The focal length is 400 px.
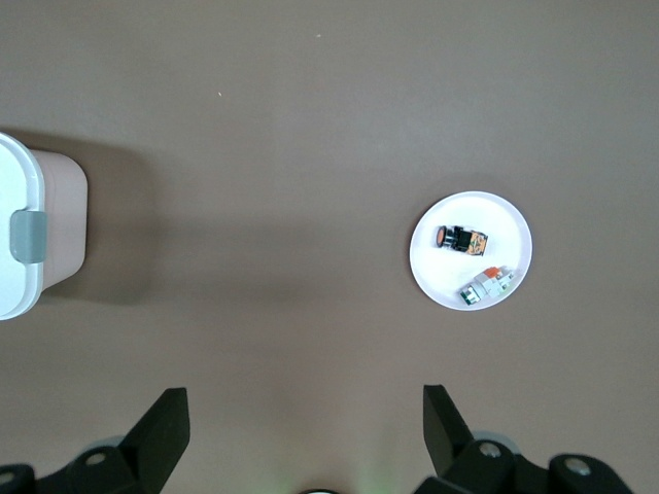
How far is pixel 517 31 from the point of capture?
0.561 metres

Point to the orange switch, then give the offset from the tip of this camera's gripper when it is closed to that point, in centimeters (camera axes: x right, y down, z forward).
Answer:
(459,239), offset (20.0, -7.4, 42.6)

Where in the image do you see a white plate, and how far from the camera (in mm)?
(515,221), 599 mm

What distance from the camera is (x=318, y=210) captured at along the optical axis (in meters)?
0.619

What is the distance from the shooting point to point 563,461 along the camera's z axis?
3.84 inches

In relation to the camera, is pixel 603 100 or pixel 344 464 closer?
pixel 603 100

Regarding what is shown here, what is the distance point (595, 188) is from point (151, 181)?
0.680 m

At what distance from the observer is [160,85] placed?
0.593m

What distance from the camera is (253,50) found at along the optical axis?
579 mm

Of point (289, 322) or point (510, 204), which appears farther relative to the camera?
point (289, 322)

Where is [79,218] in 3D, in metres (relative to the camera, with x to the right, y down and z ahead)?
(-0.383, -0.046, 0.600)

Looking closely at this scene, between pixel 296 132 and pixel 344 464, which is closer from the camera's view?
pixel 296 132

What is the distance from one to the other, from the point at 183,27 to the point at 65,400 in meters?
0.656

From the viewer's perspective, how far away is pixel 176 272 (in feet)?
2.118

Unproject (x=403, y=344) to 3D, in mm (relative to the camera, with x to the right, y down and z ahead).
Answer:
(117, 157, 654)

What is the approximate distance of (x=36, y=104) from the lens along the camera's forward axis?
604 mm

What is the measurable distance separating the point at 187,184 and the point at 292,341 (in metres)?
0.302

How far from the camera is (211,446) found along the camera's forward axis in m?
0.703

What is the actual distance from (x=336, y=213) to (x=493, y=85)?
296 millimetres
